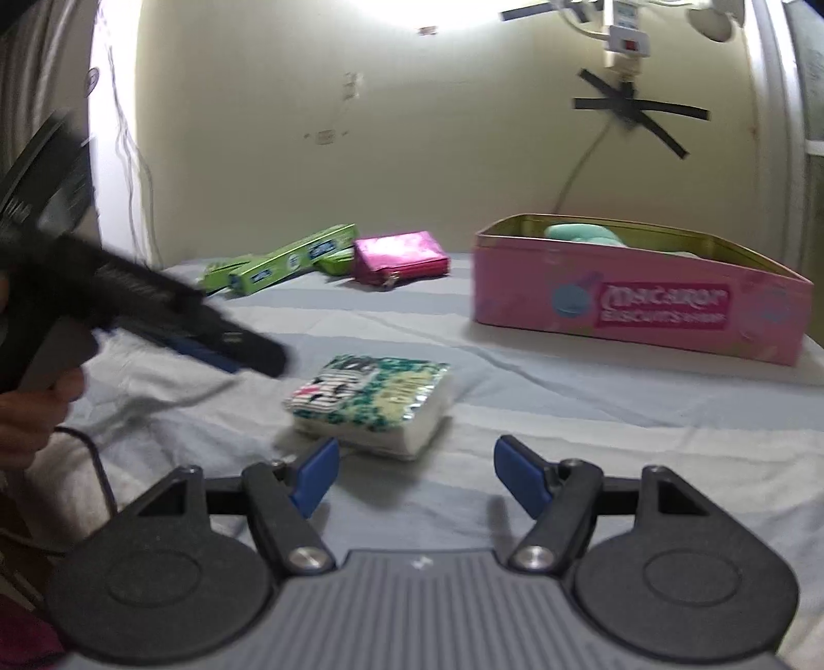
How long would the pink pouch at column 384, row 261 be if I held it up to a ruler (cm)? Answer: My estimate is 10.8 centimetres.
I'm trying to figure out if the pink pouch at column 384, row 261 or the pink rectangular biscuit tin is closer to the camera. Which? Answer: The pink rectangular biscuit tin is nearer.
